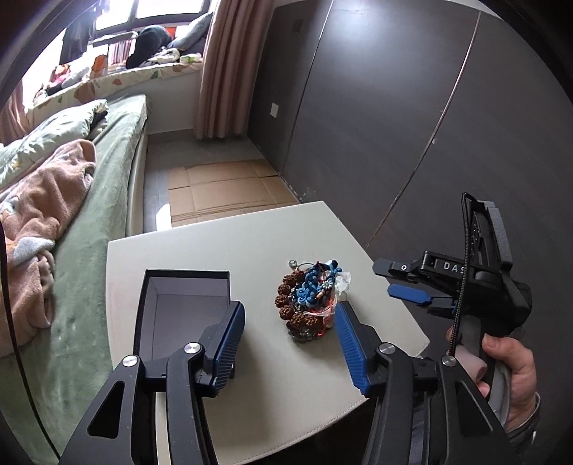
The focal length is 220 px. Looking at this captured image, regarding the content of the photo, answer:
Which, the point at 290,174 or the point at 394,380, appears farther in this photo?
the point at 290,174

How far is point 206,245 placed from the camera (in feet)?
1.100

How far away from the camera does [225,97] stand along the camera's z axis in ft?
4.018

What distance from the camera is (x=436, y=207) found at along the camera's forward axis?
1.788ft

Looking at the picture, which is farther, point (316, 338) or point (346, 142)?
point (346, 142)

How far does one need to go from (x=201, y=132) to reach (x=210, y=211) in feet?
2.635

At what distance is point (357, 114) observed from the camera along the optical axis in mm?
709

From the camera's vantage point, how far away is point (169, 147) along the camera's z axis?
136.3 centimetres

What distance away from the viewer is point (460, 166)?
438 mm

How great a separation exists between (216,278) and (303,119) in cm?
104.5

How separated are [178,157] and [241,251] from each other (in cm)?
133.0

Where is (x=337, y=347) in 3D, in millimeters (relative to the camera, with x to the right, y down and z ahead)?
(66, 133, 270)

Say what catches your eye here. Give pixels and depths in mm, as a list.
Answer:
- white table (271,235): 378 mm
- dark wardrobe (394,107): 563 mm

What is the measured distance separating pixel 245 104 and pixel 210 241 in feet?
4.949

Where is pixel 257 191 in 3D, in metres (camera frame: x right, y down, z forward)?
(-0.170, -0.320, 1.193)

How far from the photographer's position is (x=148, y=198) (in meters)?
0.983

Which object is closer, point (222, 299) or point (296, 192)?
point (222, 299)

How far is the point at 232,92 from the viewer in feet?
4.082
